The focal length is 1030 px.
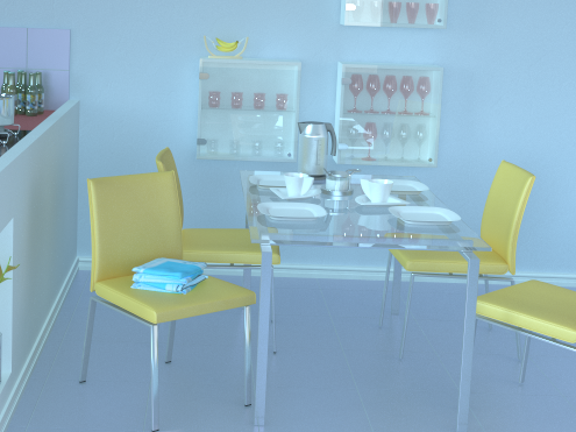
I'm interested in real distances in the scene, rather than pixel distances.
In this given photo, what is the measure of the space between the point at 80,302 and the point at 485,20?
221 cm

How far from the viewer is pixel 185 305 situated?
3164 mm

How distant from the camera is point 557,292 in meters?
3.52

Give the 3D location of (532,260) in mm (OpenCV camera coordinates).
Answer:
(1144, 202, 4987)

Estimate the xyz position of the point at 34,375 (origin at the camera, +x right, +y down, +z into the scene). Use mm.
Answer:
(-870, 545, 3542)

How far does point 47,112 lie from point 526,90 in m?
2.19

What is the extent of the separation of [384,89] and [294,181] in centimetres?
105

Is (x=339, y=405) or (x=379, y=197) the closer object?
(x=339, y=405)

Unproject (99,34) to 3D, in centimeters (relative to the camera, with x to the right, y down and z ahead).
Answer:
(-86, -82, 460)

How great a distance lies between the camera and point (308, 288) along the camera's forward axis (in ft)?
15.6

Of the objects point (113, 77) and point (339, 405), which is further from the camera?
point (113, 77)

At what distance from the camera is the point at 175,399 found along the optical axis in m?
3.42

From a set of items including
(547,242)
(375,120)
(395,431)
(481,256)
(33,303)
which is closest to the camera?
(395,431)

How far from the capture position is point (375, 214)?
11.7 feet

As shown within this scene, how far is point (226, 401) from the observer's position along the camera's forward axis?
135 inches

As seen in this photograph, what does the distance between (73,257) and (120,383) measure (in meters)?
1.31

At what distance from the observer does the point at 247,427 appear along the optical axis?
10.7 feet

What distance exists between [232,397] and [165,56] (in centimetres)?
180

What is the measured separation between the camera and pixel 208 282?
3.41 metres

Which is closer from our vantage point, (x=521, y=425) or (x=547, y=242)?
(x=521, y=425)

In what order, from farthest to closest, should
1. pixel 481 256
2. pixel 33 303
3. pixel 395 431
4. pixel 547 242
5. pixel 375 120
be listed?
pixel 547 242
pixel 375 120
pixel 481 256
pixel 33 303
pixel 395 431

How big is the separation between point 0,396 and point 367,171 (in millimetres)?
2277

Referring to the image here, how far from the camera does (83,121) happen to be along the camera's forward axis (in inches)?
184
